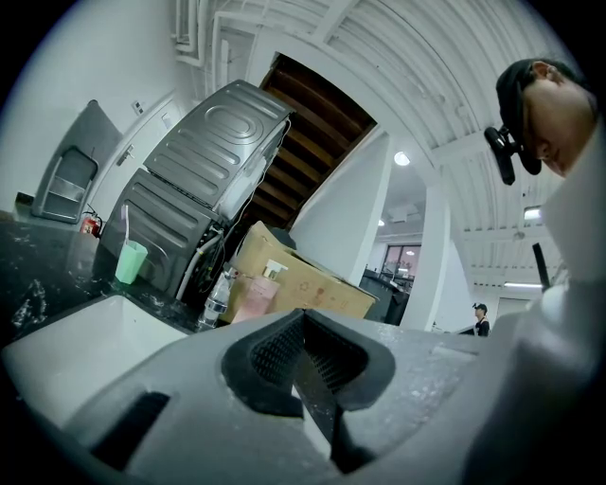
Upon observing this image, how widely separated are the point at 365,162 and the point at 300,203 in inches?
42.93

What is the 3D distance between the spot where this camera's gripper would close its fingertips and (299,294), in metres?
0.348

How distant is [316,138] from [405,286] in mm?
6031

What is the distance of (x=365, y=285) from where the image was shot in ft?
3.389

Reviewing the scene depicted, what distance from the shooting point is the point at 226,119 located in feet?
1.949

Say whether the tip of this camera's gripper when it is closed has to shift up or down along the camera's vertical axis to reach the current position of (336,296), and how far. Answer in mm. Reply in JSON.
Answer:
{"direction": "down", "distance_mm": 156}

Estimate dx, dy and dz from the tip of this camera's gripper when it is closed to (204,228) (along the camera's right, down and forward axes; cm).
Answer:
(-45.4, -9.5, 45.2)

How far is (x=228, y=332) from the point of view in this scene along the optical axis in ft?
0.224

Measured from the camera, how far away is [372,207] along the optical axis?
0.946 meters

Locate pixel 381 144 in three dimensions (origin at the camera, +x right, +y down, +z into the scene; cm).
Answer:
(82.1, -99.8, 125.4)

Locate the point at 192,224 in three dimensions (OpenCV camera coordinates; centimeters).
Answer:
(-49.4, -6.2, 54.1)

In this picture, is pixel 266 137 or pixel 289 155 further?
pixel 289 155

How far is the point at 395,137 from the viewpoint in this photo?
115.9cm

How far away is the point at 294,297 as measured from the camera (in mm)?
429

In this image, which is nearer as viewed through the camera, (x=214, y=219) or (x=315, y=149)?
(x=214, y=219)

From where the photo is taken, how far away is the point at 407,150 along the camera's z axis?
1202 millimetres

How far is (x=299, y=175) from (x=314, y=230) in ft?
2.711

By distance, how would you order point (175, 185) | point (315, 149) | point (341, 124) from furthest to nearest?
point (315, 149)
point (341, 124)
point (175, 185)

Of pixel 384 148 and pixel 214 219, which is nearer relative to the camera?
pixel 214 219

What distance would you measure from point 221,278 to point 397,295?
1644mm

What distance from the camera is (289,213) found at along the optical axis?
2329mm

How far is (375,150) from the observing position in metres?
1.303

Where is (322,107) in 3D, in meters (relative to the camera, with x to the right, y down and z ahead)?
(0.200, -1.418, 1.224)

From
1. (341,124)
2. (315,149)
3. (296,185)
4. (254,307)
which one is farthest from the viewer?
(296,185)

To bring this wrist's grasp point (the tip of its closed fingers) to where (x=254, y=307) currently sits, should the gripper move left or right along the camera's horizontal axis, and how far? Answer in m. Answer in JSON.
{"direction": "left", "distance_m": 0.130}

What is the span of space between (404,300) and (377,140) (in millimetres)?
1830

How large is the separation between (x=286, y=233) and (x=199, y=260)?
90.5 centimetres
